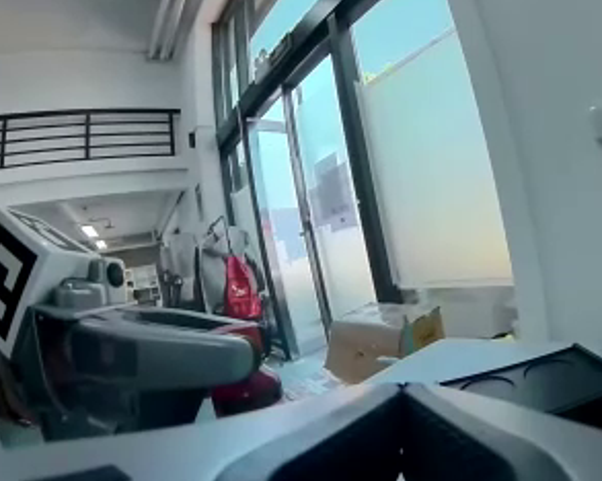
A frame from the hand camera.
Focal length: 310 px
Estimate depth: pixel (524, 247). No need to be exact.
~75cm.
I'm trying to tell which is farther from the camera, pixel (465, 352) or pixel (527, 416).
Pixel (465, 352).
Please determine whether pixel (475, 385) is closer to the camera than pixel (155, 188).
Yes.
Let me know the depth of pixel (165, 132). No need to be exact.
~479cm.
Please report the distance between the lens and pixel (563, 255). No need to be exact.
~65cm.
